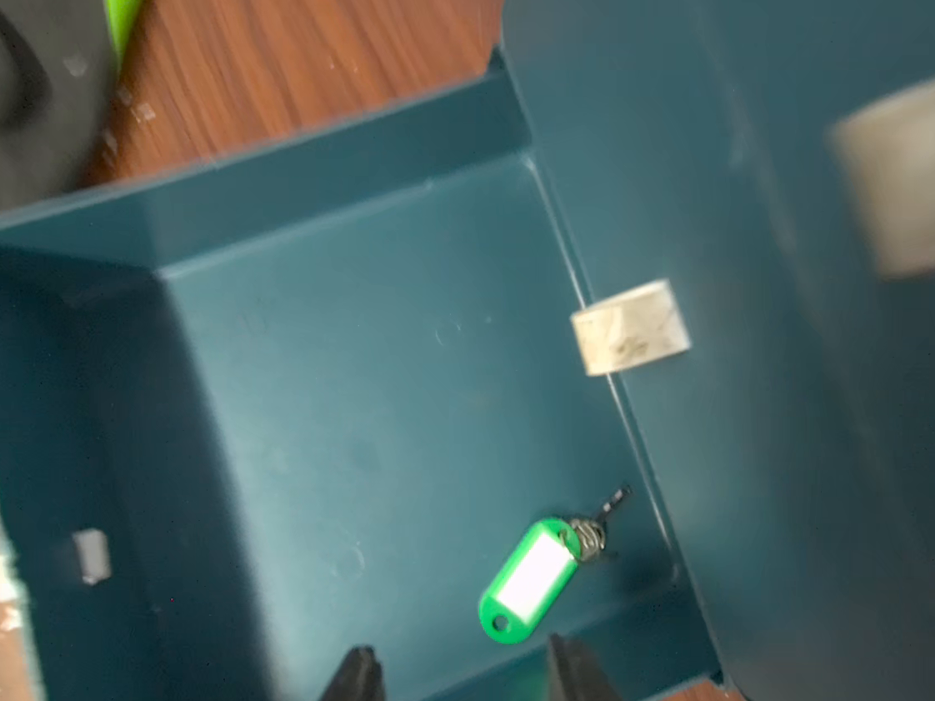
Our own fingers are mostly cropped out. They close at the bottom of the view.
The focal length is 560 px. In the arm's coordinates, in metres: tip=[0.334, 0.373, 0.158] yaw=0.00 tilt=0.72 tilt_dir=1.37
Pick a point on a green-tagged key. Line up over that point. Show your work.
Green-tagged key: at (558, 542)
Spot straight below the gripper: (380, 579)
Offset right in the picture ~ 0.067 m
Offset up in the picture ~ 0.014 m
Picture right, in the arm's axes = (cos(yaw), sin(yaw)) = (cos(0.00), sin(0.00)) = (1.000, 0.000)
Picture up, in the arm's axes = (-sin(yaw), cos(yaw)) = (0.000, 1.000)
Move = offset right * picture right + offset up * picture up = 0.067 * (1.000, 0.000) + 0.014 * (0.000, 1.000) = (0.067, 0.014) m
Target = tip + move = (0.334, 0.373) + (0.067, 0.014) = (0.401, 0.387) m
Length of the move = sqrt(0.067**2 + 0.014**2) = 0.068 m
Lined up to begin with (within 0.02 m)? 0.068 >= 0.02, so no
